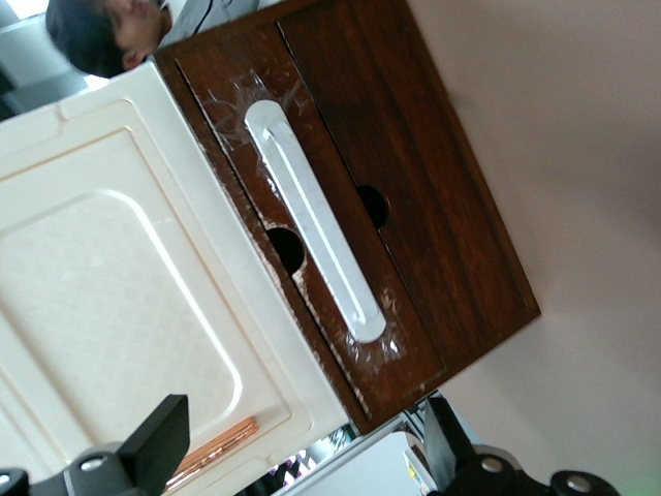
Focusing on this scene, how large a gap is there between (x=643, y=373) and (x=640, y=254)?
0.118 meters

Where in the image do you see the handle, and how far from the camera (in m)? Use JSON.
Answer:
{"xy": [310, 217], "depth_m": 0.312}

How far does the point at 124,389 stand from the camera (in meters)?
0.308

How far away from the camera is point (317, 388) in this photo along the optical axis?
1.134ft

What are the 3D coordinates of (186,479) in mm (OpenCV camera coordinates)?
(-118, 182, 320)

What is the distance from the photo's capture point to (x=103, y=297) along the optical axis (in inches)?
11.84

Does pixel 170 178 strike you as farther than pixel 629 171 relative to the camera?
Yes

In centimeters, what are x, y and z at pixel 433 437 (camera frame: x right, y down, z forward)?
(3.4, 6.2, 13.5)

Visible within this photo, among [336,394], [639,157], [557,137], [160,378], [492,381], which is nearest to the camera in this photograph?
[639,157]

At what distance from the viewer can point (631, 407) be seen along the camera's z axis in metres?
0.361

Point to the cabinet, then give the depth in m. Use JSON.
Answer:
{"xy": [124, 289], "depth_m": 0.304}

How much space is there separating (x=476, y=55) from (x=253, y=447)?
36.6cm

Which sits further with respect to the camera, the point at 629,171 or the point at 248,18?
the point at 248,18

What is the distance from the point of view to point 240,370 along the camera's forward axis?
12.93 inches

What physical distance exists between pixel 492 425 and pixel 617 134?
2.026 ft

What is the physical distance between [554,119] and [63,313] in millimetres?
383

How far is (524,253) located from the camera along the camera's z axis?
1.261 ft

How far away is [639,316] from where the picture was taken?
301 mm

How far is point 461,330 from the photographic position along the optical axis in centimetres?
36.6
